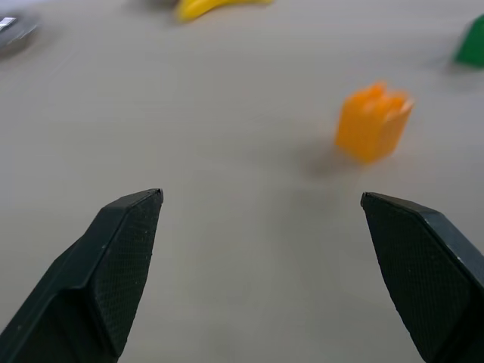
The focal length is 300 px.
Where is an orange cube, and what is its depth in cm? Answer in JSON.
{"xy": [375, 113], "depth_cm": 18.5}
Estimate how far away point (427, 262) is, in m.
0.068
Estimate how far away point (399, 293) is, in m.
0.078
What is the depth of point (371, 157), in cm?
20.0
